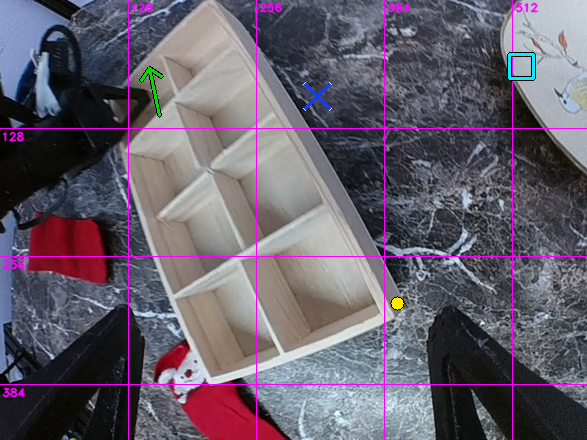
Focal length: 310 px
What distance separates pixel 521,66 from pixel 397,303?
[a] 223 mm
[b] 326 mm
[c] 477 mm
[a]
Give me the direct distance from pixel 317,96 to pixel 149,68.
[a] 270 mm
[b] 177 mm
[b]
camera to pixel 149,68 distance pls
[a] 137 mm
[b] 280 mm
[b]
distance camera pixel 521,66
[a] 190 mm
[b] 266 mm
[a]
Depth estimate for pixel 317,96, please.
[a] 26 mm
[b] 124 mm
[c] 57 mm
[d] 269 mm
[d]
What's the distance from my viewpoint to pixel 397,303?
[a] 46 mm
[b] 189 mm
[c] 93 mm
[b]
